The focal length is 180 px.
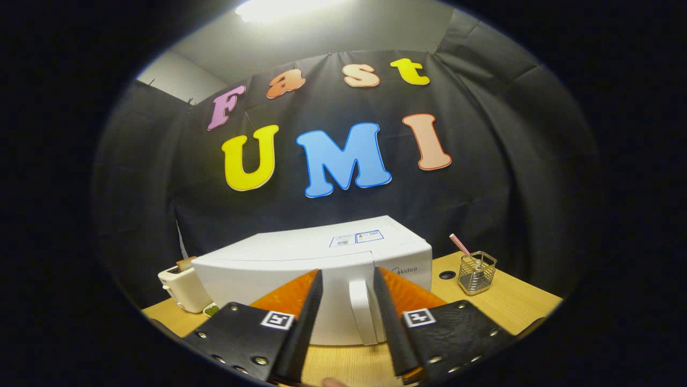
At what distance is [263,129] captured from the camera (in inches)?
26.29

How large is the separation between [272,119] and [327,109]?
25.6 centimetres

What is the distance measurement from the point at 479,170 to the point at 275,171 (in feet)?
2.712

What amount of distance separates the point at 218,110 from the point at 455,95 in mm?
1284

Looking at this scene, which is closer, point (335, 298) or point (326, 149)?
point (335, 298)

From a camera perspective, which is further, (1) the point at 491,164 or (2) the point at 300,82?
(2) the point at 300,82

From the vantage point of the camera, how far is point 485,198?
0.547 metres

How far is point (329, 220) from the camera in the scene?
64.1 cm

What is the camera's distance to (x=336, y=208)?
0.641 meters

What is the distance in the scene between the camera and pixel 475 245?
1.813ft

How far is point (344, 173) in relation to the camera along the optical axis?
64.1cm

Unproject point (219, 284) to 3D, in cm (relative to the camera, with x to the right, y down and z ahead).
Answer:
(-21.1, 15.8, 19.7)

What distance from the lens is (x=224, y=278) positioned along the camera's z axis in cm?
19.5

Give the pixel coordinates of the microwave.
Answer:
[316, 263]

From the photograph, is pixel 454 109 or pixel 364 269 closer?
pixel 364 269

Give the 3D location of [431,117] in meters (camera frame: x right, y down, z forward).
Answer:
(0.364, -0.413, 0.623)

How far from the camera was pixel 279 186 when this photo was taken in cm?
65.4

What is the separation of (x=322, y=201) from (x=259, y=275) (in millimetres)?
470
